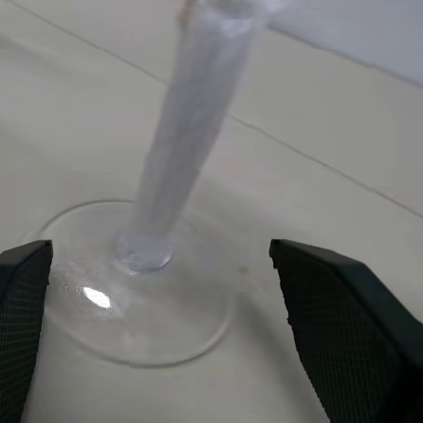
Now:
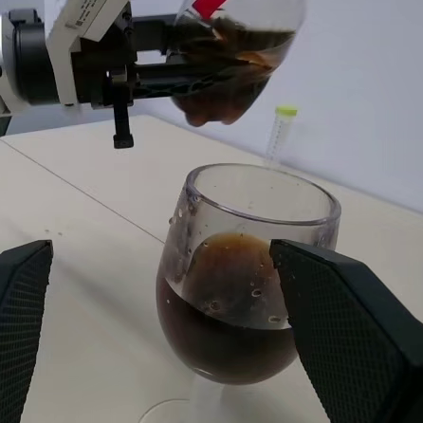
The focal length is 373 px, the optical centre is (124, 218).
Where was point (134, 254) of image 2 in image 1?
[54, 54]
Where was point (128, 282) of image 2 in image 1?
[43, 78]
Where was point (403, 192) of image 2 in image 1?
[379, 52]
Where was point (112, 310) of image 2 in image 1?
[12, 103]
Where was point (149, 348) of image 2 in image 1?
[70, 150]
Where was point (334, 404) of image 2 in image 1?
on the gripper
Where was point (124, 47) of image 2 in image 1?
out of view
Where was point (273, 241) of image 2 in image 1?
on the gripper
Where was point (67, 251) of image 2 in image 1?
out of view
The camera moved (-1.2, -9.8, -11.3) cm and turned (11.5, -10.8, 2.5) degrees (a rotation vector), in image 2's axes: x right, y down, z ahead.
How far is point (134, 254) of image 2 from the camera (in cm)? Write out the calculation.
Same point in image 1: (54, 54)
Lens distortion: small
With the camera's turn undone = (54, 54) rotated by (-11.5, 10.8, -2.5) degrees = (122, 141)
Disparity in y = 141 - 254 = -113 px
Pixels from centre = 141 - 218 = -77 px
Depth = (focal length × move down - pixels from centre × move ahead) / disparity = (373 × (-9.8) - (-77) × (-11.3)) / (-113) = (-3655.4 - 870.1) / (-113) = -4525.5 / (-113) = 40.0 cm
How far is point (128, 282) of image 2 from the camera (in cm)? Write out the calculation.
Same point in image 1: (43, 78)
Lens distortion: small
With the camera's turn undone = (43, 78) rotated by (-11.5, 10.8, -2.5) degrees = (113, 163)
Disparity in y = 163 - 282 = -119 px
Pixels from centre = 163 - 218 = -55 px
Depth = (focal length × move down - pixels from centre × move ahead) / disparity = (373 × (-9.8) - (-55) × (-11.3)) / (-119) = (-3655.4 - 621.5) / (-119) = -4276.9 / (-119) = 35.9 cm
